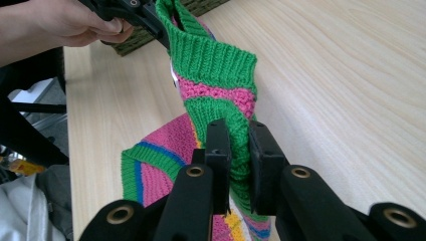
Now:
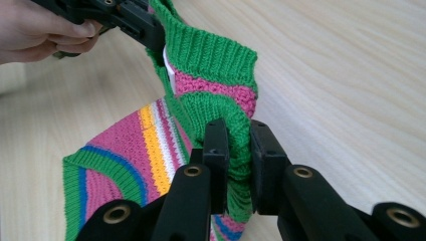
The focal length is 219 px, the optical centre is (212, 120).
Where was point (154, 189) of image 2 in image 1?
hidden
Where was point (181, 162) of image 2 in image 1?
hidden
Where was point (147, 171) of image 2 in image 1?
hidden
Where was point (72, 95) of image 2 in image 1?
[134, 90]
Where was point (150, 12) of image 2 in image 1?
moved
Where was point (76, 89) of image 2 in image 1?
[138, 85]
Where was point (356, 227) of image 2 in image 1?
on the gripper
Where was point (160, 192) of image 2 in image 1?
hidden
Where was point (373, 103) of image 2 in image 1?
out of view
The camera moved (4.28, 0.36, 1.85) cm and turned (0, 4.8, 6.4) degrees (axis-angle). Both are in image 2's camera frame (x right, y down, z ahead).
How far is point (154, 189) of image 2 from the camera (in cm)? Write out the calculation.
Match in image 1: hidden, so can't triangulate
Estimated depth ≈ 19.3 cm
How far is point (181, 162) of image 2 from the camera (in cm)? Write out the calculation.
Match in image 1: hidden, so can't triangulate
Estimated depth ≈ 19.9 cm
